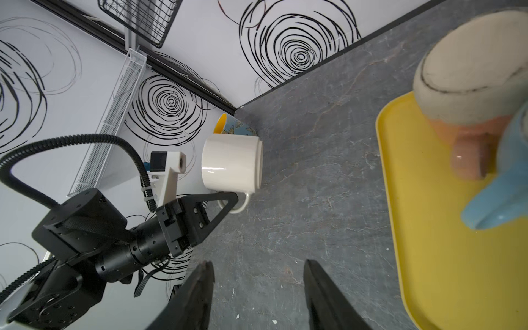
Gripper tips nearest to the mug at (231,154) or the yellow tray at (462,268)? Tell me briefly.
It would be the mug.
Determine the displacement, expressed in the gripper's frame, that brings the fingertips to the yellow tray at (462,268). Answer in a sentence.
Move 200 mm to the right, 77 mm down and 52 mm forward.
